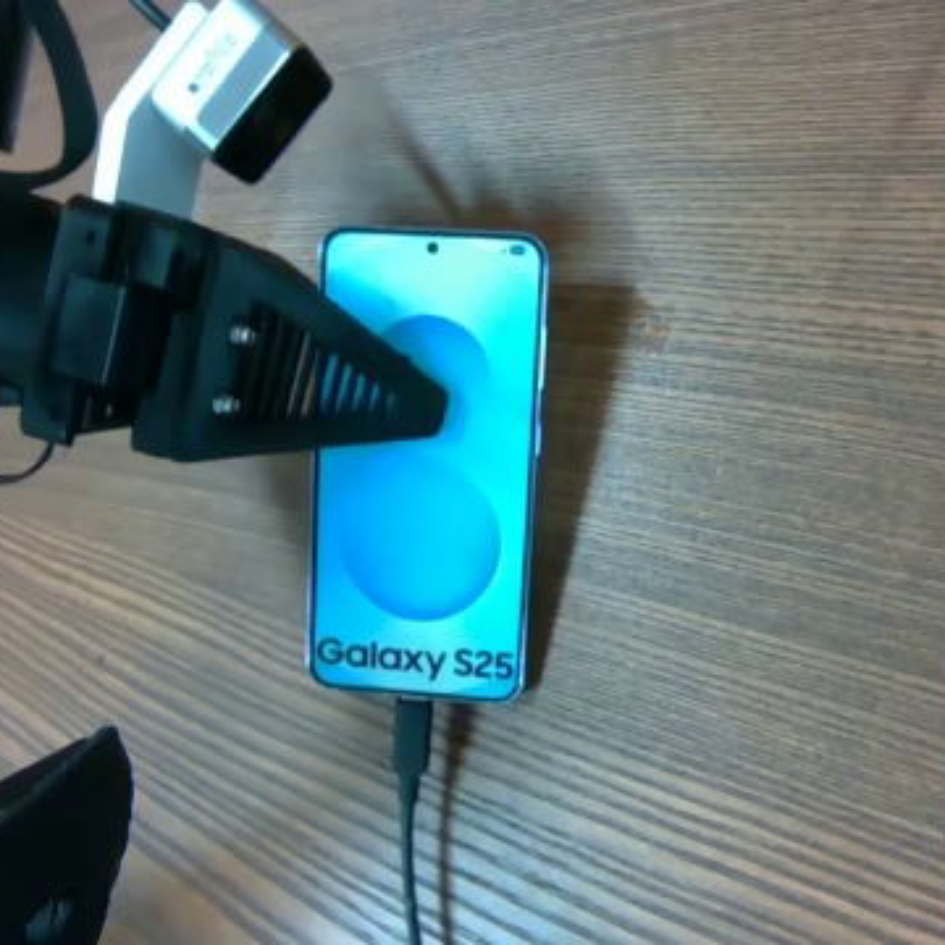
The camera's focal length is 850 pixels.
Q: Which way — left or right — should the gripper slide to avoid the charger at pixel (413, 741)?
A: right
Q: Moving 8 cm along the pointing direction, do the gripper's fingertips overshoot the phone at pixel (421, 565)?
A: no
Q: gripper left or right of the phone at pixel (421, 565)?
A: right
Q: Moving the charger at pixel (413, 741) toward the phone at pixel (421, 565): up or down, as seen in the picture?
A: up
